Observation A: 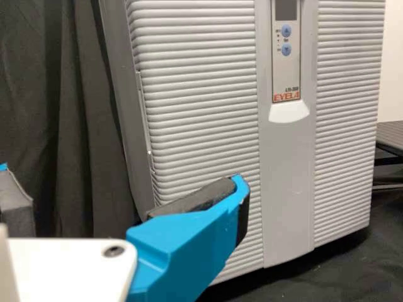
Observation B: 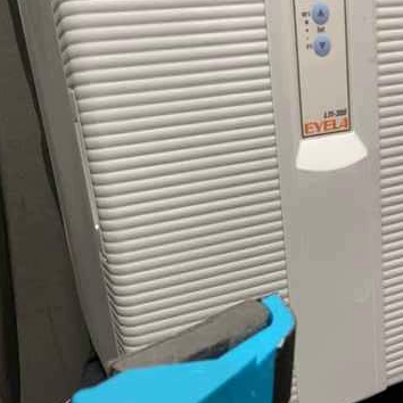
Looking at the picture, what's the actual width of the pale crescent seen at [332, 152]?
2.2cm, roughly.
